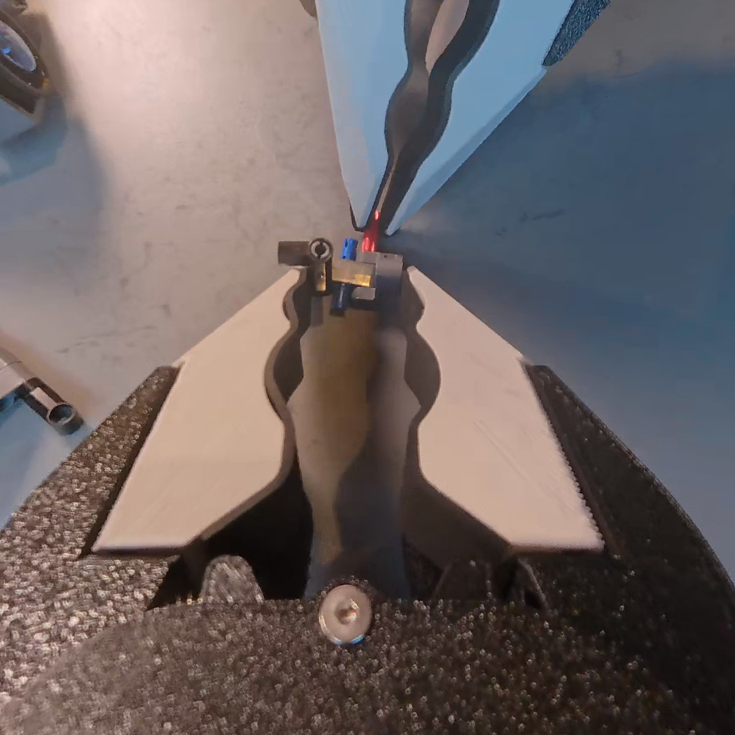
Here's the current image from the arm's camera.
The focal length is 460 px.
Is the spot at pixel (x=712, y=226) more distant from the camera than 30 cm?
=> No
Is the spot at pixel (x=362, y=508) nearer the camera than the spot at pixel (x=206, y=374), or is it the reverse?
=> spot at pixel (x=206, y=374)
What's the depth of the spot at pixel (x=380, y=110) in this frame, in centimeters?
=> 11.6
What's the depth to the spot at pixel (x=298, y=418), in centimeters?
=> 14.8
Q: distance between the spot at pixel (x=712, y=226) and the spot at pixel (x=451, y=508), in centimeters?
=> 15.5
